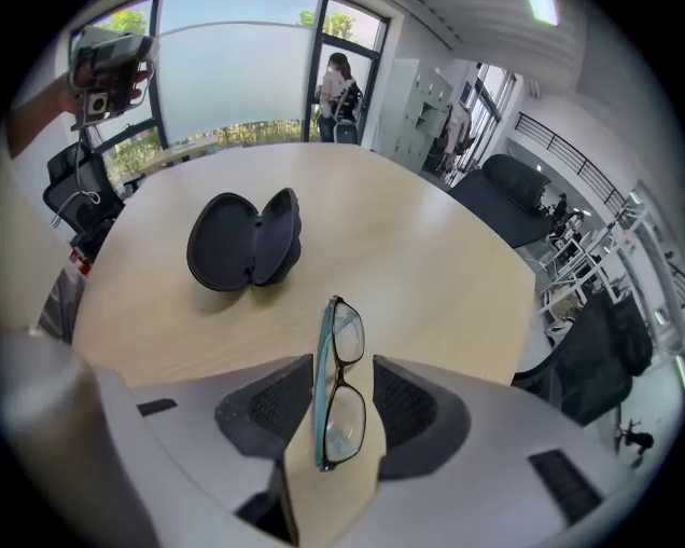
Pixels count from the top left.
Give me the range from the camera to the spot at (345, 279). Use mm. 198
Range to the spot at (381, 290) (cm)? 19.7
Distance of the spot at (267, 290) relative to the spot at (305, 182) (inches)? 11.4
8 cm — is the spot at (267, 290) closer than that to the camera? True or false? False.
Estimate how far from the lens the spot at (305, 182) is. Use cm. 34.6
